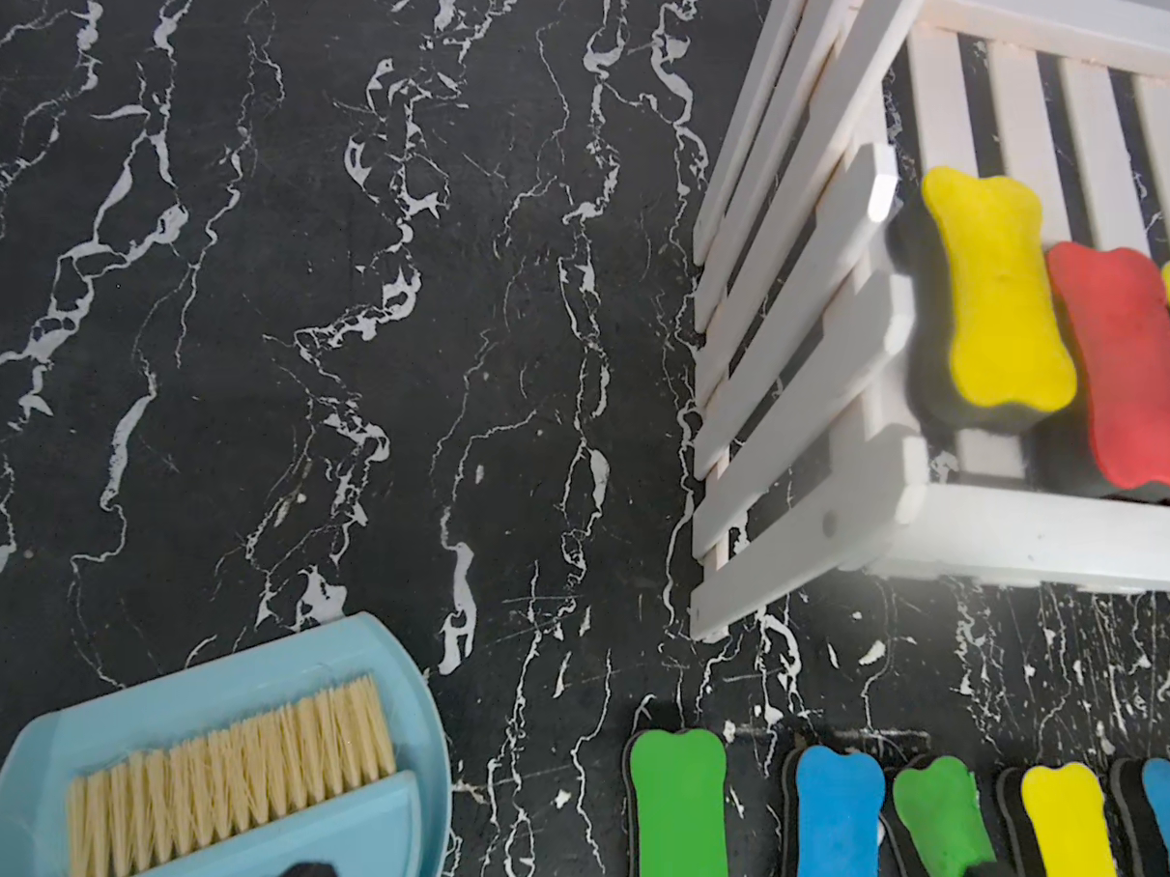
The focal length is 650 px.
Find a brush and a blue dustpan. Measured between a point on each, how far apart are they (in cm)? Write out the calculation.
Brush: at (154, 807), depth ≈ 22.8 cm
Blue dustpan: at (76, 740), depth ≈ 23.3 cm
Offset in the image plane ≈ 3.8 cm
Depth offset = 23.3 − 22.8 = 0.5 cm
Distance = √(offset in the image plane² + depth offset²) = √(3.8² + 0.5²) = 3.8 cm
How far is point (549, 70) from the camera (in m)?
0.363
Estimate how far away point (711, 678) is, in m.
0.286
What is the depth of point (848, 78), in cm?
17.2
